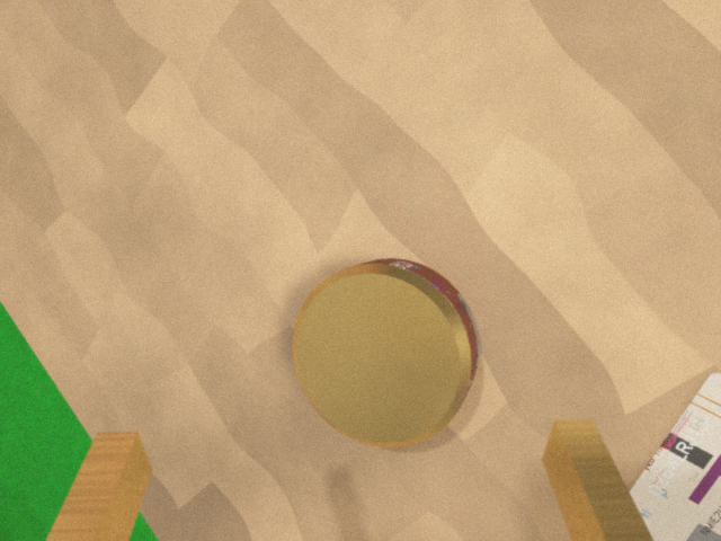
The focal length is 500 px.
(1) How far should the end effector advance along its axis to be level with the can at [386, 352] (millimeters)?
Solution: Still 80 mm.
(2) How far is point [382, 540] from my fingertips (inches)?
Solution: Around 6.9 in to point [382, 540].
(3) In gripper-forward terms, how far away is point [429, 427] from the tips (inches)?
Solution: Close to 2.3 in.
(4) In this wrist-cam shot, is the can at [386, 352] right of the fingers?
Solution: yes
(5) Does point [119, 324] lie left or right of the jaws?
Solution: Left for point [119, 324].
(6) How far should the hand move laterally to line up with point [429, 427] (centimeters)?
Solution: 3.5 cm right, roughly.
